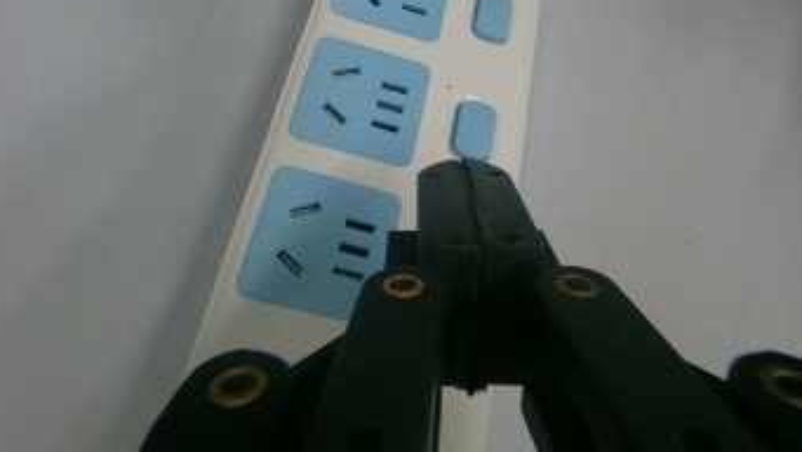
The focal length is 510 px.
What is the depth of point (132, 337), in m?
0.14
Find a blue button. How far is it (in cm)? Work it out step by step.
Location: (473, 128)
Edges: (455, 130), (495, 130)
Span in pixels = 495 − 455 = 40 px
Physical span ≈ 1.2 cm
Depth = focal length × physical span ÷ span in pixels = 510 × 1.2 ÷ 40 = 15.3 cm
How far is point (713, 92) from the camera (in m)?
0.21
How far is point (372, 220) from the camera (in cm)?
13.3
